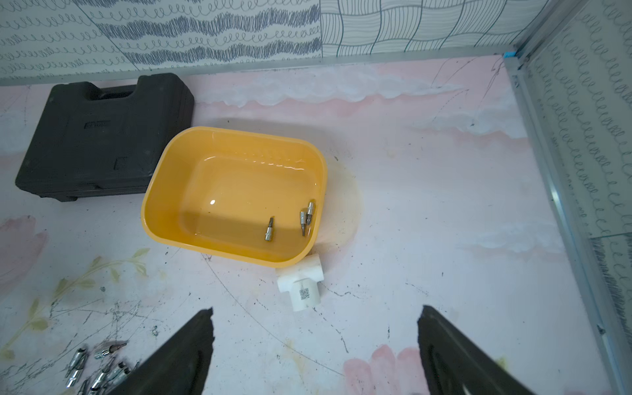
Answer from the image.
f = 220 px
With respect to the TCP, which is closer, the white pipe fitting at <300, 284> or the black tool case at <95, 137>?
the white pipe fitting
